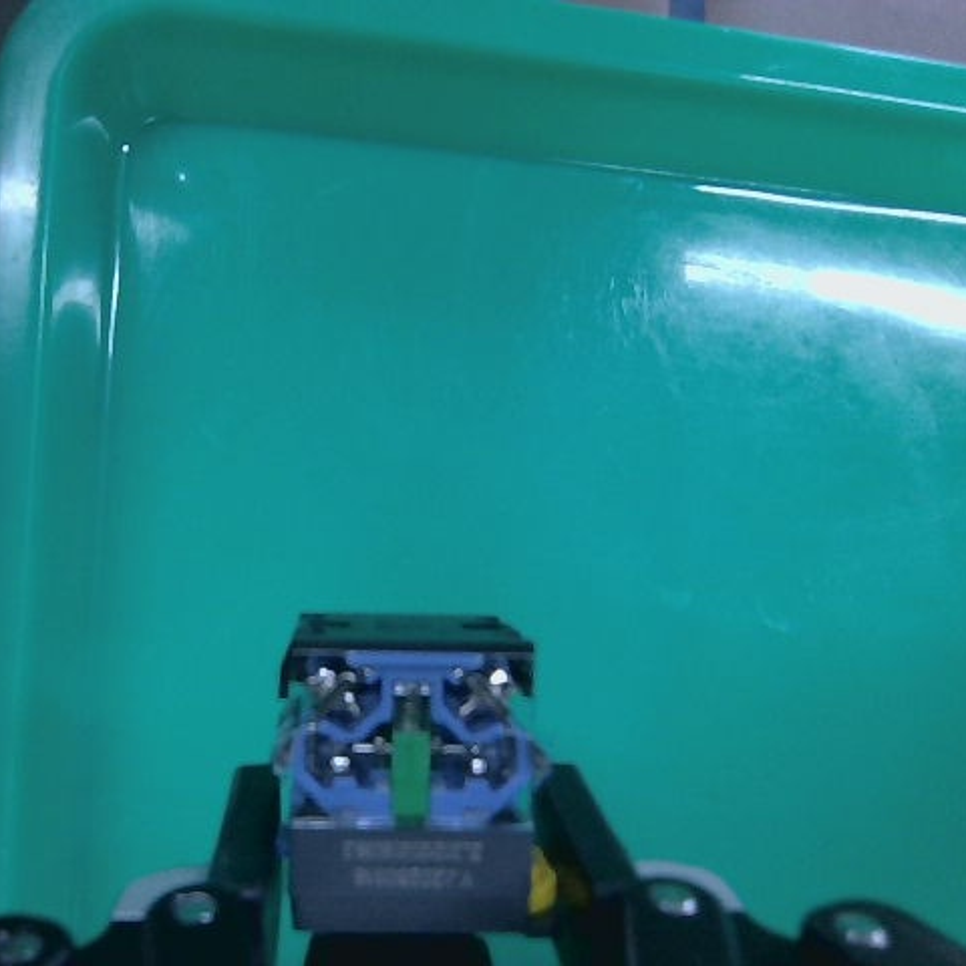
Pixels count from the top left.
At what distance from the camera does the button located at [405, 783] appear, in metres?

0.132

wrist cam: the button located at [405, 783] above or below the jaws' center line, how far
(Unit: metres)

0.019 up

